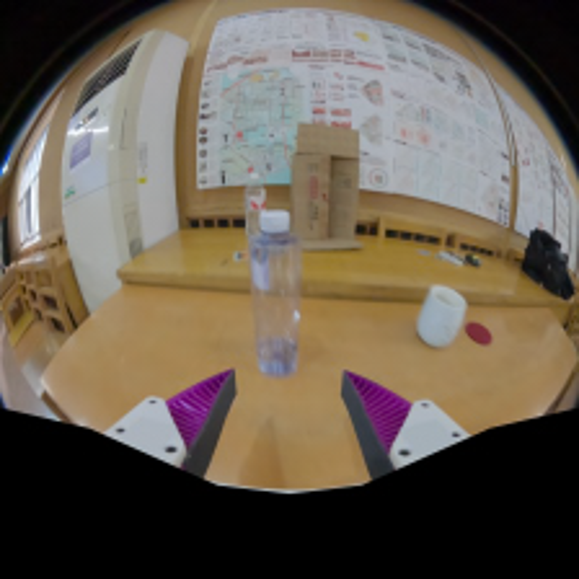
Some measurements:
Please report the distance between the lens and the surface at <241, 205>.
93.4 centimetres
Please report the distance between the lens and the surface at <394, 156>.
74.2 centimetres
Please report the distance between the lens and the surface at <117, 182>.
50.6 centimetres
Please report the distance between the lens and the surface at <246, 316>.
46.1 centimetres
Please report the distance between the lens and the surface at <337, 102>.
66.1 centimetres
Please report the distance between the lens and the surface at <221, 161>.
82.7 centimetres
